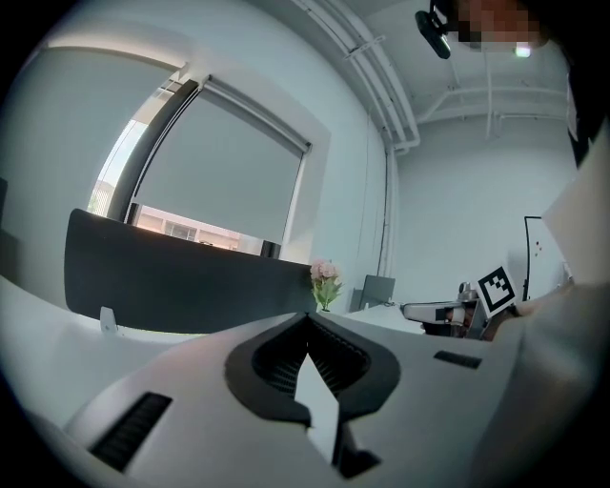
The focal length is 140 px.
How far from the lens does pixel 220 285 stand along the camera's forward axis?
32.4cm

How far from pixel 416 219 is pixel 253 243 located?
5.642 feet

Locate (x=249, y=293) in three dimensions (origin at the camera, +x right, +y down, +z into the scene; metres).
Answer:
(-0.155, 0.137, 0.376)

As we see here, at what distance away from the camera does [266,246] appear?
78.4 cm

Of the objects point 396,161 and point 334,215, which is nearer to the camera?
point 334,215

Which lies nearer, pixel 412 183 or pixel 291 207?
pixel 291 207

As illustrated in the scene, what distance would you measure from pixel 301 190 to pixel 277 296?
23.28 inches

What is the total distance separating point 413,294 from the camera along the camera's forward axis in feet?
4.199

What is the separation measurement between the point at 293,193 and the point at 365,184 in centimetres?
63.0

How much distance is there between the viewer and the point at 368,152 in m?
1.111

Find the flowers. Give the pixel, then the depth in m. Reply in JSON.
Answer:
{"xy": [325, 272], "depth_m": 0.426}

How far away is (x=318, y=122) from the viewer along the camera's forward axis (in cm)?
65.1

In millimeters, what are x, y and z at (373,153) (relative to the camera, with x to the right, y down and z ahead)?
(664, -879, 1192)

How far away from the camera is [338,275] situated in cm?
44.5

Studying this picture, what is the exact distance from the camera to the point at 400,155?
1633 mm

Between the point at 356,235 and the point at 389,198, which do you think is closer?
the point at 356,235

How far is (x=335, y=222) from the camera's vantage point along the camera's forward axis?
770mm

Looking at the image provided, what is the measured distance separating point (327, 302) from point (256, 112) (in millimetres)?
936
